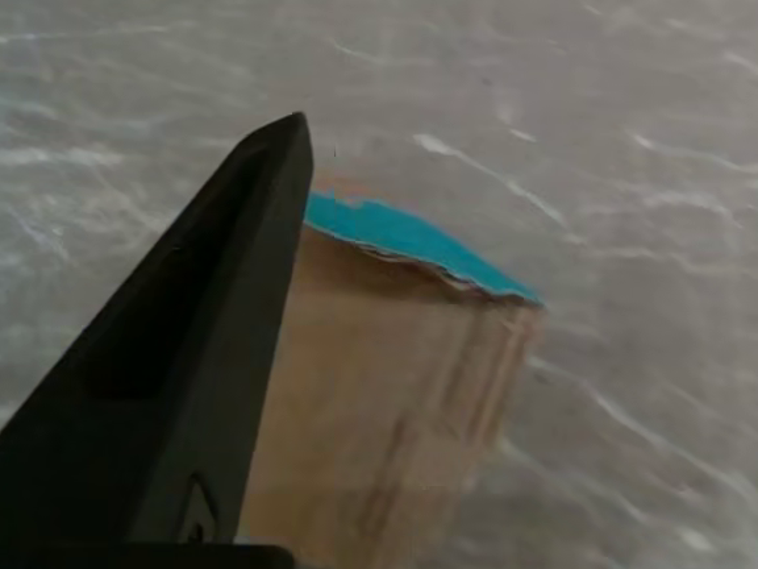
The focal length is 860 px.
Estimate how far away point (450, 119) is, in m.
0.220
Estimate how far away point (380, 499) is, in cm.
18.0
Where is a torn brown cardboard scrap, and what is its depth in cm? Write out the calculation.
Position in the image: (412, 323)
Opposite edges: (313, 566), (436, 231)
Size in pixels = √((436 - 313)² + (566 - 231)²) = 357 px
True size ≈ 7.6 cm
Distance = focal length · true size / size in pixels = 860 · 7.6 / 357 = 18.3 cm
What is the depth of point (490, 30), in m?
0.233
